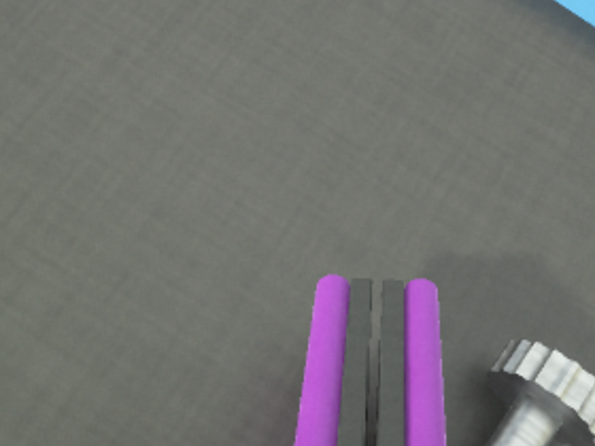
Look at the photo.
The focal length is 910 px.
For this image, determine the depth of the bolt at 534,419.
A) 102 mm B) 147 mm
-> A) 102 mm
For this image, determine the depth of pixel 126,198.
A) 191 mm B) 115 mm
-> B) 115 mm
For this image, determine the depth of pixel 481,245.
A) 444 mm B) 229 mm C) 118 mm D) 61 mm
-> C) 118 mm
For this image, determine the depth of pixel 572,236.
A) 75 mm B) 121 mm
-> B) 121 mm
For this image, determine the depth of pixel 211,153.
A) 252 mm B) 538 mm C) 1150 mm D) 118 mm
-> D) 118 mm
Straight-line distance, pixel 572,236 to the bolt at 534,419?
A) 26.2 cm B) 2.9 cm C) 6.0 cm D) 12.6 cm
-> B) 2.9 cm
